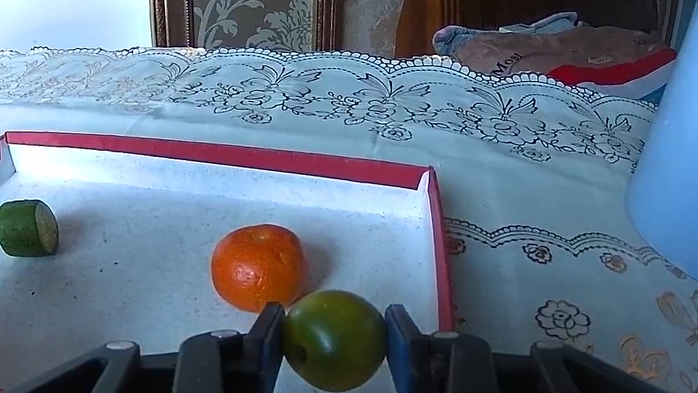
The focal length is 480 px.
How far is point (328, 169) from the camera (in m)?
0.289
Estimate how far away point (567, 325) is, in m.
0.218
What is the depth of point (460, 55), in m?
1.046
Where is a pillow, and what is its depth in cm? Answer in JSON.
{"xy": [554, 52], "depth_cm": 109.2}
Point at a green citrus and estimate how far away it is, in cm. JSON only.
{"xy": [336, 349], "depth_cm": 12.5}
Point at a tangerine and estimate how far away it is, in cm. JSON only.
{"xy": [259, 267], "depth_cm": 20.6}
